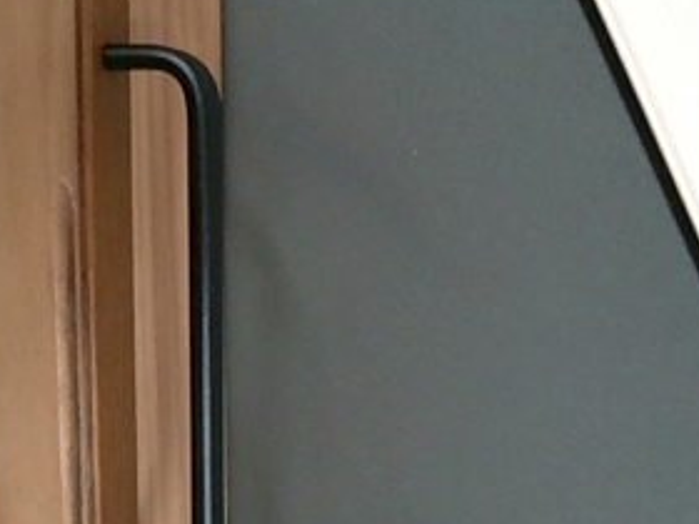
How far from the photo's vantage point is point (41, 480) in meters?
0.23

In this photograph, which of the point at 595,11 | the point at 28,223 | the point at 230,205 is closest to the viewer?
the point at 28,223

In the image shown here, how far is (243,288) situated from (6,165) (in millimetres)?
202

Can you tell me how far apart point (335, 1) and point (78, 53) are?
0.16 m

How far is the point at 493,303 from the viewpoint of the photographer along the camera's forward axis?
0.39 metres

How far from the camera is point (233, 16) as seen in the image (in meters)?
0.39

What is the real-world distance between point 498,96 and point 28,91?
0.21 meters

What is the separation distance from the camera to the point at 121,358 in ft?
0.92

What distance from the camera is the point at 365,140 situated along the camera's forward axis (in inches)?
15.40

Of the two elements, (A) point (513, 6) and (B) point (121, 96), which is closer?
(B) point (121, 96)

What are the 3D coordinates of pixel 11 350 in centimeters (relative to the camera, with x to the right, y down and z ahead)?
(-7.9, 2.1, 21.8)

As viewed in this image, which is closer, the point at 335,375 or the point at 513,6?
the point at 513,6

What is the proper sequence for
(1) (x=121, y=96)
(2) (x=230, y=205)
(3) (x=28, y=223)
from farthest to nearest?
1. (2) (x=230, y=205)
2. (1) (x=121, y=96)
3. (3) (x=28, y=223)

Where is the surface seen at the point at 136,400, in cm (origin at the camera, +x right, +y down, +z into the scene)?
(-6.6, 4.2, 29.1)

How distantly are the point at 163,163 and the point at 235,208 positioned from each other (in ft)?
0.32

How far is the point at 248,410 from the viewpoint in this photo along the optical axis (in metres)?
0.42

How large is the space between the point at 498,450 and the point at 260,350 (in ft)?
0.35

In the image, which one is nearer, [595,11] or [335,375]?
[595,11]

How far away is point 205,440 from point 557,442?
174 millimetres

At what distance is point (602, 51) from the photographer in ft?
1.22

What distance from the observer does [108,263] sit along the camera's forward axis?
26.9 cm

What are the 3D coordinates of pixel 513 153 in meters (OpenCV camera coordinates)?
(0.063, -0.043, 0.383)

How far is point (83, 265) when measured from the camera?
10.12 inches
